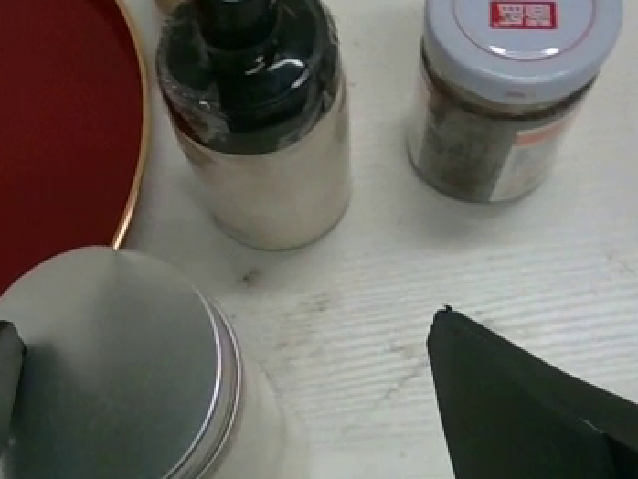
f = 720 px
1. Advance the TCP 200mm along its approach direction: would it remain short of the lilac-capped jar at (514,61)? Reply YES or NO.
NO
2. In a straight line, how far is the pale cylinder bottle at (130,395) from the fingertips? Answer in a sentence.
The fingertips are 22mm from the pale cylinder bottle at (130,395).
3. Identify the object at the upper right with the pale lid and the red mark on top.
It is a small glass jar with dark contents.
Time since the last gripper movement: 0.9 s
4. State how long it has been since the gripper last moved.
0.9 seconds
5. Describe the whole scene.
Several containers stand close together, including a bottle with a black top, a small glass jar with a pale lid and a container with a flat silver-grey lid. A dark red round object with a gold-coloured rim is at the upper left, and dark gripper parts show at the lower edges.
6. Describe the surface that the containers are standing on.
They are on a whitish surface with a faint grain and some dark smudges.
